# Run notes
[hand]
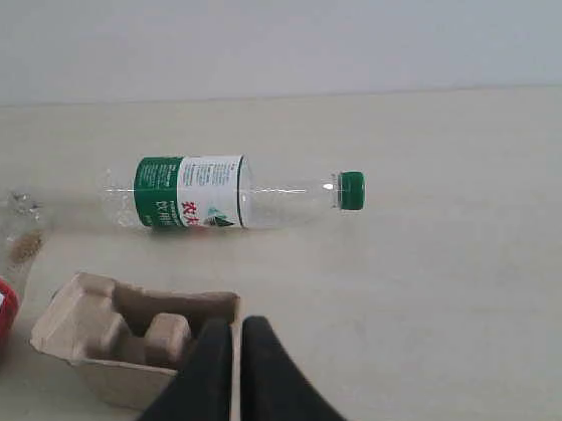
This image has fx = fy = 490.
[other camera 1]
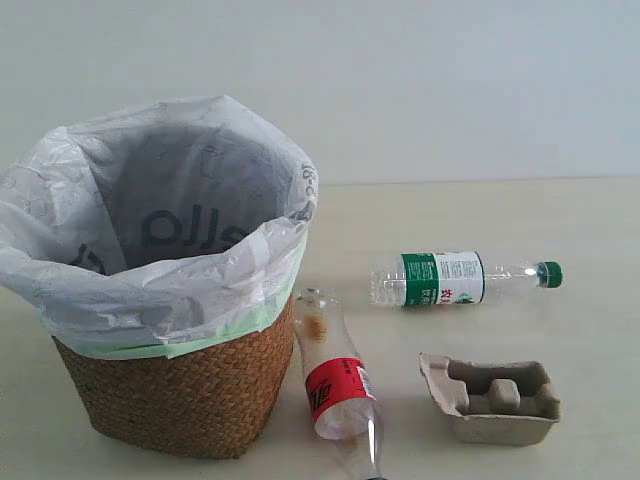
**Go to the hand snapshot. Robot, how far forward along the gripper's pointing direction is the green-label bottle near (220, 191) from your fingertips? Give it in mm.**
290 millimeters

